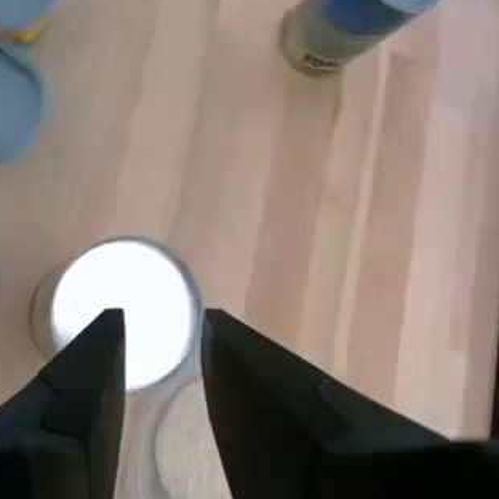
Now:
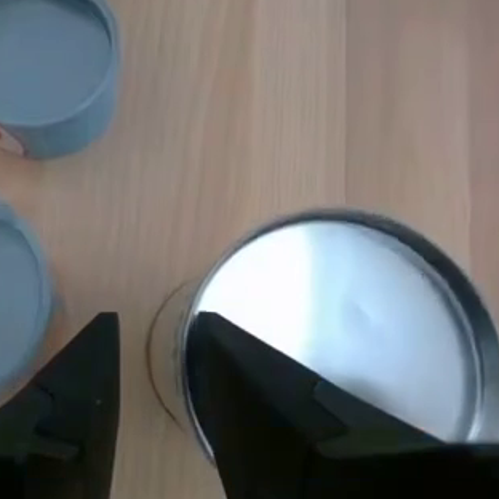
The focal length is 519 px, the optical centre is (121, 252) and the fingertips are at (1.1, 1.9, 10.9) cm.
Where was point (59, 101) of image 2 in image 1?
[1, 133]
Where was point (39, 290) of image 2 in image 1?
out of view
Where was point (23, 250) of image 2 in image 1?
out of view
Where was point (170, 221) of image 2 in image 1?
[59, 221]
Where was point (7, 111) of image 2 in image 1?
out of view
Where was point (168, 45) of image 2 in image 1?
[76, 102]
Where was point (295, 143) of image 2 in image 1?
[146, 188]
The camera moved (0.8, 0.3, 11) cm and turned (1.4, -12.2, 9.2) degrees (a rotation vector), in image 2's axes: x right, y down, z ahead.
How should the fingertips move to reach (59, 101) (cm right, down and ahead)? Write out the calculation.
Match in image 1: (1, 133)
Lens distortion: small
Corrected for the turn = (1, 133) rotated by (-1.4, 12.2, -9.2) degrees = (98, 161)
Shift in y = 161 - 101 = 60 px
Pixels from centre = 161 - 252 = -91 px
Depth = (focal length × move down - pixels from centre × move ahead) / shift = (519 × 0.3 - (-91) × 11) / 60 = (155.7 - (-1001)) / 60 = 1156.7 / 60 = 19.3 cm
Right of the camera = (x - centre x) × depth / focal length = (59 - 121) × 19.3 / 519 = -2.3 cm
Down from the camera = (y - centre y) × depth / focal length = (101 - 252) × 19.3 / 519 = -5.6 cm
Offset = (right, down, depth) - fingertips = (-2.3, -5.6, 19.3) - (1.1, 1.9, 10.9) = (-3.4, -7.5, 8.4) cm
If I closed now, would that point be between the fingertips? no
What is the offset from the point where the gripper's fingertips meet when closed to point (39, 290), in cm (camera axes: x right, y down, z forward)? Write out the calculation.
Match in image 1: out of view, so can't triangulate
Depth by eye ≈ 15.1 cm
Right of the camera = (x - centre x) × depth / focal length = (39 - 121) × 15.1 / 519 = -2.4 cm
Down from the camera = (y - centre y) × depth / focal length = (290 - 252) × 15.1 / 519 = 1.1 cm
Offset = (right, down, depth) - fingertips = (-2.4, 1.1, 15.1) - (1.1, 1.9, 10.9) = (-3.5, -0.8, 4.2) cm
If I closed now, would that point be between the fingertips? no
